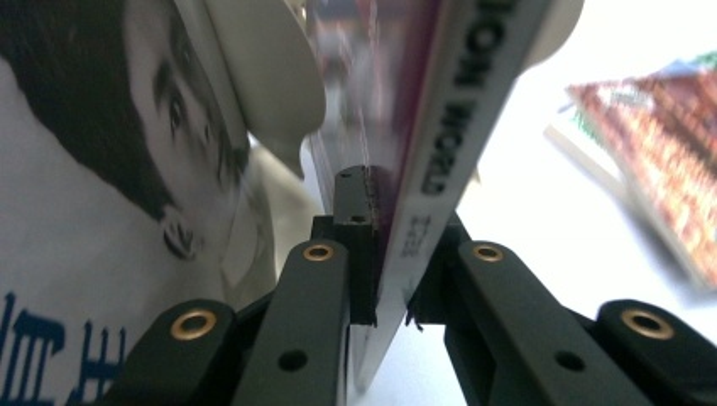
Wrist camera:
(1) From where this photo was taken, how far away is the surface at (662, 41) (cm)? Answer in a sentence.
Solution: It's 40.5 cm away.
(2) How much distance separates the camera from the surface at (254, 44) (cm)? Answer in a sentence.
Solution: That's 17.8 cm.
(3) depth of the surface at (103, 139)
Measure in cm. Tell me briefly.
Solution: 8.2 cm.
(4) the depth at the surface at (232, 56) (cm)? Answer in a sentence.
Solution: I'd say 19.8 cm.
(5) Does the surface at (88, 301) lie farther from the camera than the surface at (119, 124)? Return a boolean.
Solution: False
